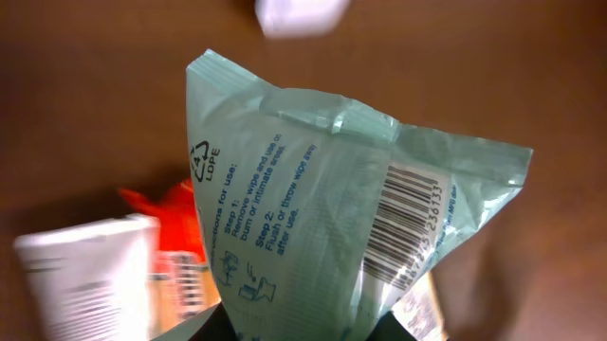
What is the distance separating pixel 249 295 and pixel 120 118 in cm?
24.2

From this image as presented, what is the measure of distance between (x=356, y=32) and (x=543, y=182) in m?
0.339

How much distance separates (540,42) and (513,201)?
25.8 cm

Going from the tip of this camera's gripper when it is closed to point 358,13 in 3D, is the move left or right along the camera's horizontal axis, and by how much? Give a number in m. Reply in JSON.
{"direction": "right", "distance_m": 0.062}

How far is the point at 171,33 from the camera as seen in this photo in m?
0.276

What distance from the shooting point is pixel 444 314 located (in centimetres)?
34.5

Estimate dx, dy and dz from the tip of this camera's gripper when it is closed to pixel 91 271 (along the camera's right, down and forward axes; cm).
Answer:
(-14.4, 3.4, 11.2)

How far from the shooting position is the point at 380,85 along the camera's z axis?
0.350m

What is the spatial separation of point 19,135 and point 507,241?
517 millimetres

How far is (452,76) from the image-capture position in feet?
1.287

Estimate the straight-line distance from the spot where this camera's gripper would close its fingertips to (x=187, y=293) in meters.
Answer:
0.164

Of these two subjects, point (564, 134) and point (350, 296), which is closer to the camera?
point (350, 296)

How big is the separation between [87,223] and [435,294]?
13.70 inches

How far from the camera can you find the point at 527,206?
41.3 centimetres

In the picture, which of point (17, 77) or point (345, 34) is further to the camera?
point (345, 34)

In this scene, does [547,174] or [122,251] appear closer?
[122,251]

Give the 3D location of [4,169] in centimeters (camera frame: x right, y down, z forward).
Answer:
(-22.1, -0.2, 22.4)

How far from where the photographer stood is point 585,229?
45.1 cm

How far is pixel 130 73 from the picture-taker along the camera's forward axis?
26.1 centimetres

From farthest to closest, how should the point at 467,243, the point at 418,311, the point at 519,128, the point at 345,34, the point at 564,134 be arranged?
the point at 564,134, the point at 519,128, the point at 467,243, the point at 345,34, the point at 418,311

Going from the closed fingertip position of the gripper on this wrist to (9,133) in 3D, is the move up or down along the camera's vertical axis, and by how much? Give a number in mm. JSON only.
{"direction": "up", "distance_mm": 62}

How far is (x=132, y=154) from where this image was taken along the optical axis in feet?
0.834

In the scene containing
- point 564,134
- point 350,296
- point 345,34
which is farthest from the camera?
point 564,134

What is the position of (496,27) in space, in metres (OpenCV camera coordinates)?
(0.272, -0.204, 0.433)

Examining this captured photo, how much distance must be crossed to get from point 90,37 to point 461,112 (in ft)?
1.321

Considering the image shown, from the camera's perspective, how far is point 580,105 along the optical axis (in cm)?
48.3

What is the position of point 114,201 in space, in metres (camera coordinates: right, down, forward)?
(-0.154, 0.024, 0.246)
